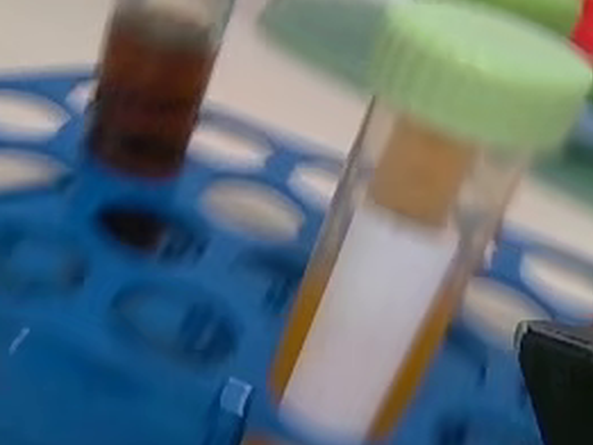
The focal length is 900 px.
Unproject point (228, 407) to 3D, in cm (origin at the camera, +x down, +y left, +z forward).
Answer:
(3.5, 1.3, 16.9)

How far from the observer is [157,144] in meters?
0.226

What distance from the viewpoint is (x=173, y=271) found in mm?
207

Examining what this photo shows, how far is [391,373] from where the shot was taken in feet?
0.527

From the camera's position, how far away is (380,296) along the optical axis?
15.0 centimetres

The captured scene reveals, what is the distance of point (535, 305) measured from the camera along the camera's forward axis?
256mm

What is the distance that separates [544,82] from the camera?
0.135m

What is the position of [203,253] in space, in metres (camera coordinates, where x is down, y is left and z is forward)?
(0.008, 0.023, 0.219)

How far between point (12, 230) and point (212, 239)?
50mm

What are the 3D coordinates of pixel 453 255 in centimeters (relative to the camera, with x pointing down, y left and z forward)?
(0.6, -2.5, 14.9)

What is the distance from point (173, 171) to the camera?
23.6 cm

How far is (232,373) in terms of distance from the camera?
17.9 centimetres

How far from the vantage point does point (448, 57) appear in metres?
0.132
